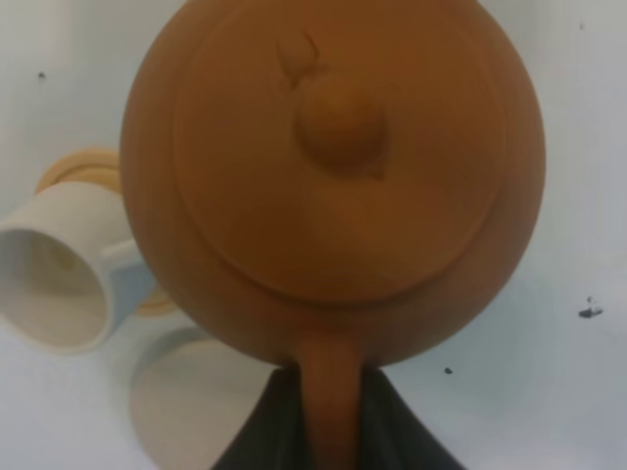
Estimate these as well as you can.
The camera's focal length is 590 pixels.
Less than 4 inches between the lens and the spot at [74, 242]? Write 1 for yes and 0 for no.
0
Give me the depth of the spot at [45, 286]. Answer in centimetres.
Around 21.8 centimetres
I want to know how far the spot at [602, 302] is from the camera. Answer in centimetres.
Around 22.5 centimetres
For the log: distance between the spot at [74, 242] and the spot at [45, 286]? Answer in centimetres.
Around 2.7 centimetres
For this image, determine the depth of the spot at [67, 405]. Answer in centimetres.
Around 29.1 centimetres
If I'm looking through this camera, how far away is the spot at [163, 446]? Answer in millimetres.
Around 283 millimetres
